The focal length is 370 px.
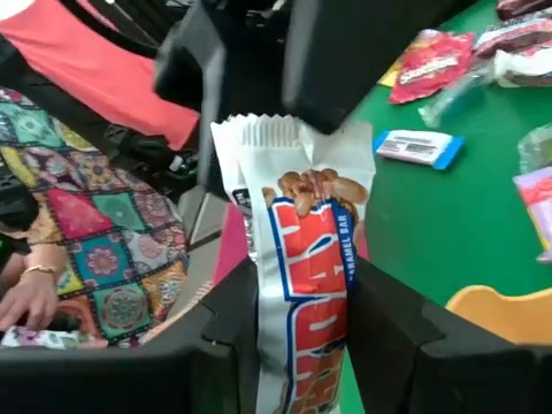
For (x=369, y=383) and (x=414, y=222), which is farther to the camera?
(x=414, y=222)

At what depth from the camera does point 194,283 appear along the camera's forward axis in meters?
2.21

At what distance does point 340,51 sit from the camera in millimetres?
75

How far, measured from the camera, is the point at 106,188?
239.9cm

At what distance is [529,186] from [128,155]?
2.020 ft

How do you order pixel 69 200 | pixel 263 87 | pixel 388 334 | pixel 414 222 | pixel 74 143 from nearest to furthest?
pixel 388 334, pixel 263 87, pixel 414 222, pixel 69 200, pixel 74 143

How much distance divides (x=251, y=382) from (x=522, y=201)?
0.831ft

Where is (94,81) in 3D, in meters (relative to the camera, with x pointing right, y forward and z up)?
(-1.394, 2.793, 0.968)

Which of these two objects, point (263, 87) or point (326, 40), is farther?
point (263, 87)

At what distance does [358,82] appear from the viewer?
7.7cm

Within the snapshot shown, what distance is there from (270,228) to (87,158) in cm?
266.8

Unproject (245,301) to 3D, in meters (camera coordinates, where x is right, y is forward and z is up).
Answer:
(-0.006, 0.071, -0.018)

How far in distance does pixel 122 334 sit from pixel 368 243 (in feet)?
6.70

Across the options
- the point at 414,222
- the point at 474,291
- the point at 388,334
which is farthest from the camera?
the point at 414,222

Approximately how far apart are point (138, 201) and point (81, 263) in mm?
633

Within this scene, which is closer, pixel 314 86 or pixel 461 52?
pixel 314 86

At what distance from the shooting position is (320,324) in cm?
8.4

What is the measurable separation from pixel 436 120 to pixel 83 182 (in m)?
2.36

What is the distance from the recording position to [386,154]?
0.37 metres

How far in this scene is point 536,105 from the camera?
0.958 ft

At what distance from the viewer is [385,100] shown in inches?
17.46

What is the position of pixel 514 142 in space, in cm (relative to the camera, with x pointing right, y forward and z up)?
(18.0, 28.6, 4.9)

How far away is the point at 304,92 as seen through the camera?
71 millimetres
